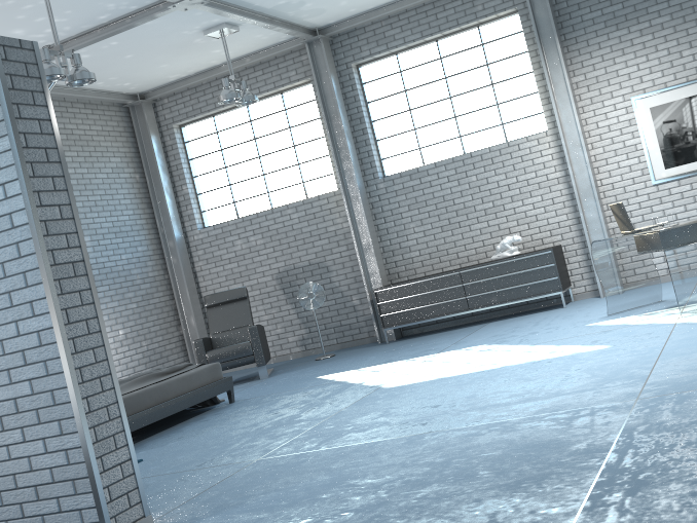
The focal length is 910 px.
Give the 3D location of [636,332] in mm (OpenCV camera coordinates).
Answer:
(2235, 550, 7007)

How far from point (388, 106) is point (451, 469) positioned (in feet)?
25.7

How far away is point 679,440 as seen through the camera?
149 inches

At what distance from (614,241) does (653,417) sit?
4.46m

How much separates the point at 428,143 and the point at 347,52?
154 cm

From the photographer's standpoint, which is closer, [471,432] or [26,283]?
[26,283]

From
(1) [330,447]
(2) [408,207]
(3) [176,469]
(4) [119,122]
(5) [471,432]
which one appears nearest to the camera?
(5) [471,432]

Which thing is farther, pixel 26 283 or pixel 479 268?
pixel 479 268

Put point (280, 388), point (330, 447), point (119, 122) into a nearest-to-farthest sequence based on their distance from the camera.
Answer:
point (330, 447) → point (280, 388) → point (119, 122)

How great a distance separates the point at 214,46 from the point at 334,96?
1571 millimetres

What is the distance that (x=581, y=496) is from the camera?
11.1 ft

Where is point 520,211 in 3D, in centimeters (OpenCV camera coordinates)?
(204, -60, 1074)

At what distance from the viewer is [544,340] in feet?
25.8

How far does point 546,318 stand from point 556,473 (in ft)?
19.5

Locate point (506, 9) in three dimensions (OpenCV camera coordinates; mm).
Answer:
(1853, -2959, 10571)

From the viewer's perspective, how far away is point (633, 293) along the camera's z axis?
8.46 meters

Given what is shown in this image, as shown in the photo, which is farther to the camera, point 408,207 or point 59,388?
point 408,207

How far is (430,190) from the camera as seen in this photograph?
11187 millimetres

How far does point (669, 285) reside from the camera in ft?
32.0

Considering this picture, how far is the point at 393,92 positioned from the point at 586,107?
2480 mm

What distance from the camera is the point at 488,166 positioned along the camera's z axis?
35.6ft

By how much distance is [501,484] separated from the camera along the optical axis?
12.5 feet

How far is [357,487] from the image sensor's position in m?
4.38
